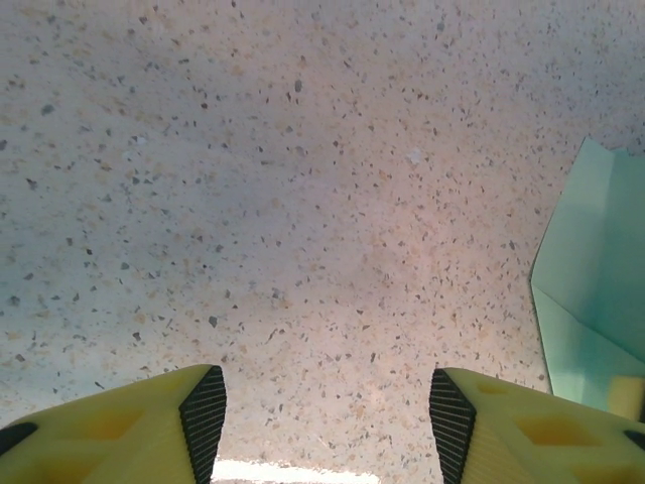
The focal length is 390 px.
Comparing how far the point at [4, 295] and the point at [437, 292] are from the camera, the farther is the point at [437, 292].
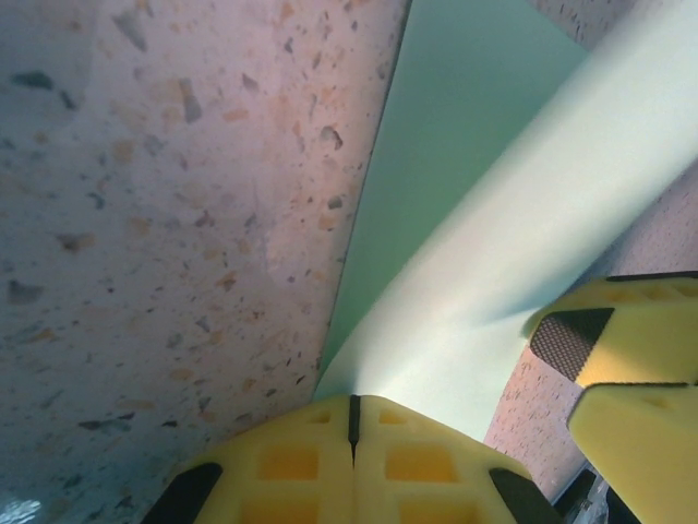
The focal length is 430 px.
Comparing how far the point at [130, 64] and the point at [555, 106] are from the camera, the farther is the point at [555, 106].
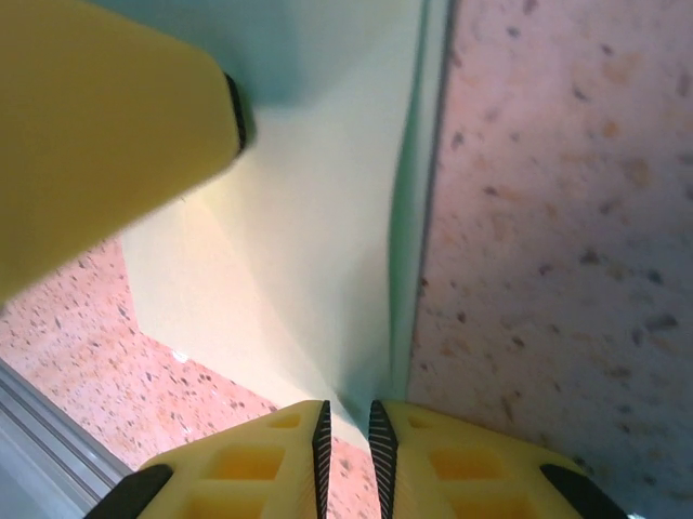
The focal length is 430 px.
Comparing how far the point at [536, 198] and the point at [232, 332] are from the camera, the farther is the point at [232, 332].
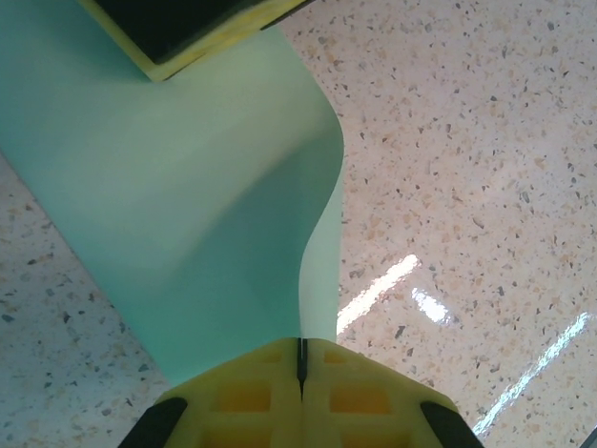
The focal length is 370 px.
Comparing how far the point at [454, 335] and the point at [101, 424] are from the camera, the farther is the point at [454, 335].
